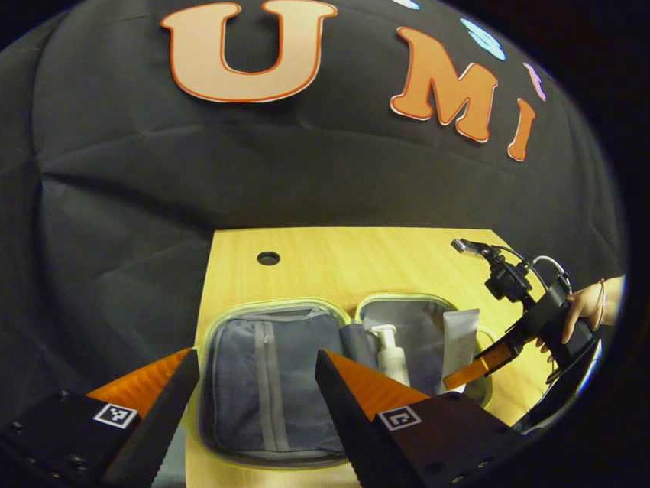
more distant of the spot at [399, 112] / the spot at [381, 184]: the spot at [381, 184]
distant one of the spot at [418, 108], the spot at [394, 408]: the spot at [418, 108]
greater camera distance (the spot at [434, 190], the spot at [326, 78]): the spot at [434, 190]
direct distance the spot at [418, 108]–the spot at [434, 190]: 27.2 cm
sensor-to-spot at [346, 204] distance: 66.8 cm
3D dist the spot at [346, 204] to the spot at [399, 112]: 31.7 cm
